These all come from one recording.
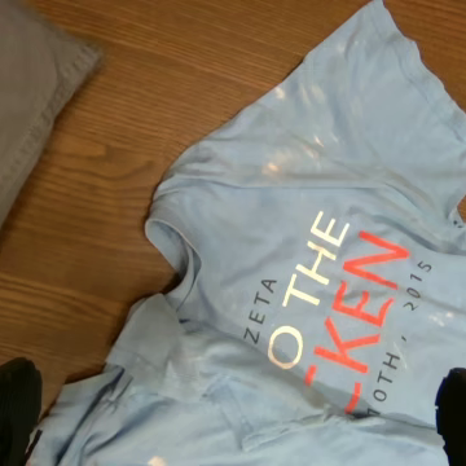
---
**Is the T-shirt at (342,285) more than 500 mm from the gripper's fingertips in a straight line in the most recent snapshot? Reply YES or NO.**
NO

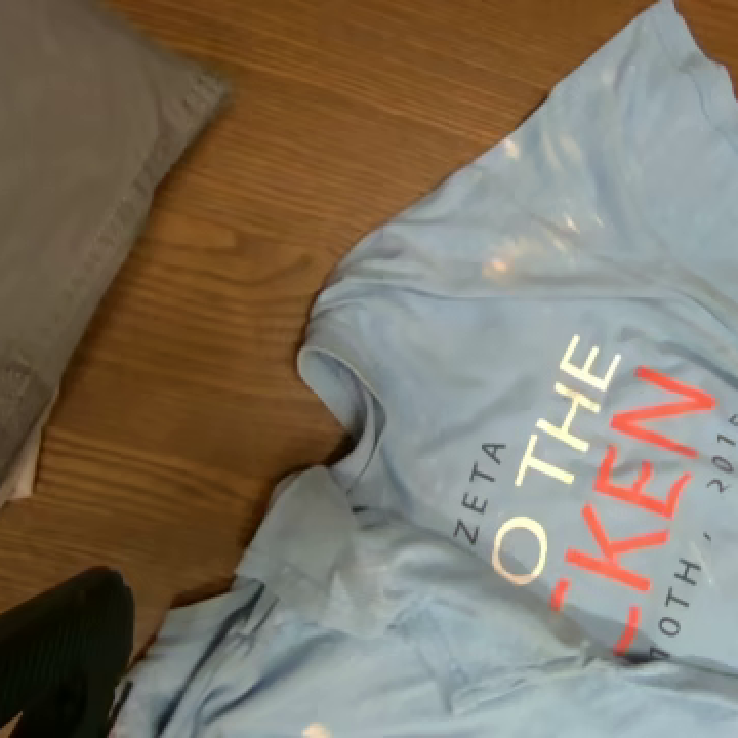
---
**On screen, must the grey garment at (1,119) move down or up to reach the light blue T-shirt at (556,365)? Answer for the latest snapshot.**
down

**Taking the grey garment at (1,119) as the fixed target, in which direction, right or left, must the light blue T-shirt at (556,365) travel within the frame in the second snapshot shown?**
left

